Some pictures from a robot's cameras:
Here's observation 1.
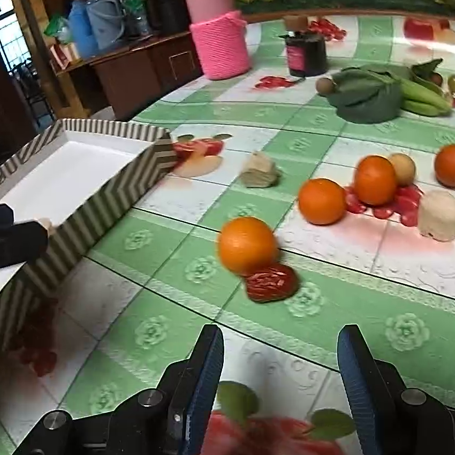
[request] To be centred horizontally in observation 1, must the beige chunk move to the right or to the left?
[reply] left
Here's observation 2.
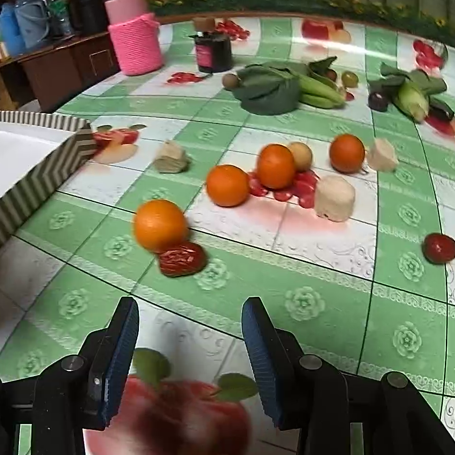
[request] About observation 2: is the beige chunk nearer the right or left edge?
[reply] right
